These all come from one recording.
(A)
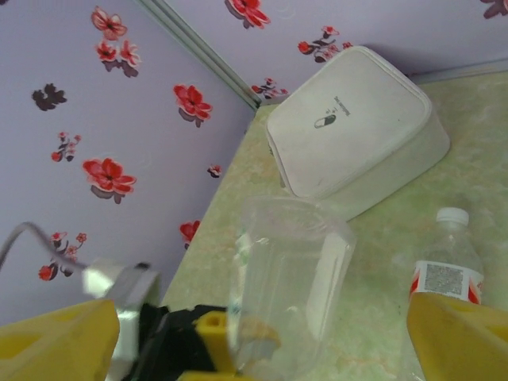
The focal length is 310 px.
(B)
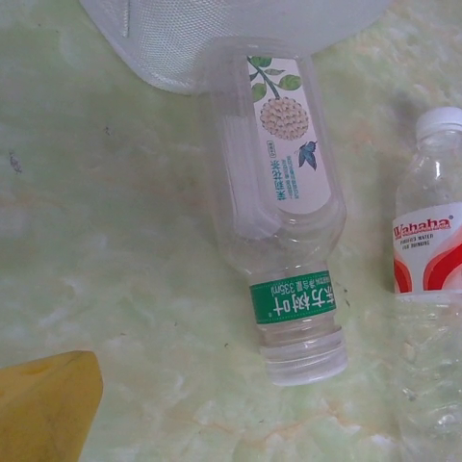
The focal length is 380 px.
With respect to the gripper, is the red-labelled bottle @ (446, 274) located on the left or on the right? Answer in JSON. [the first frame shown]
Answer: {"result": "right"}
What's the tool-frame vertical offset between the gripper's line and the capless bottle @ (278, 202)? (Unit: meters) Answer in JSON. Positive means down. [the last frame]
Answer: {"down_m": -0.003}
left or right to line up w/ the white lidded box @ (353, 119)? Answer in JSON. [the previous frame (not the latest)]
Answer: {"result": "right"}
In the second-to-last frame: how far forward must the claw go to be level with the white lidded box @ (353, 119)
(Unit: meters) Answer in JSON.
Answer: {"result_m": 0.391}
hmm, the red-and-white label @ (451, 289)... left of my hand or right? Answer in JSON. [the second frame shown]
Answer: {"result": "right"}
